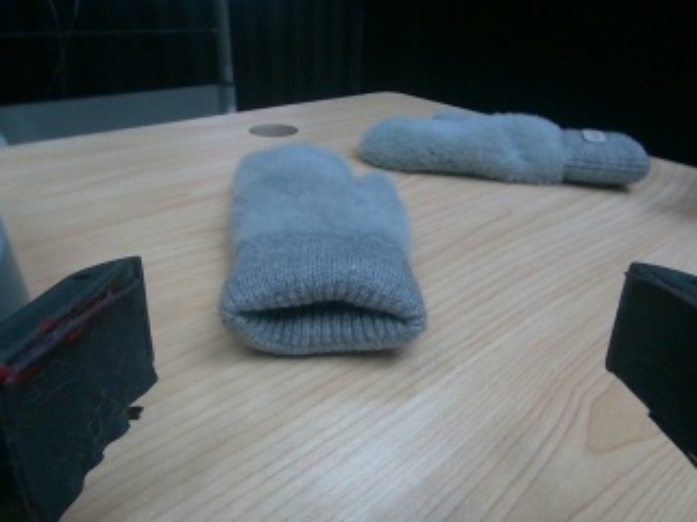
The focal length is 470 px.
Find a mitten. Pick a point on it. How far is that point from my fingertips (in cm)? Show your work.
Where the fingertips would meet: pixel (375, 292), depth ≈ 11.4 cm
Mitten: pixel (504, 146), depth ≈ 37.1 cm
Ahead = object depth - fingertip depth = 37.1 - 11.4 = 25.7 cm
Right of the fingertips ≈ 12.3 cm
Down from the fingertips ≈ -9.8 cm
Distance = √(ahead² + right² + down²) = √(25.7² + 12.3² + (-9.8)²) = 30.1 cm
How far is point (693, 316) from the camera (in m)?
0.072
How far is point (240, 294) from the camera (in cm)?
17.8
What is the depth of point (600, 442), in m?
0.161
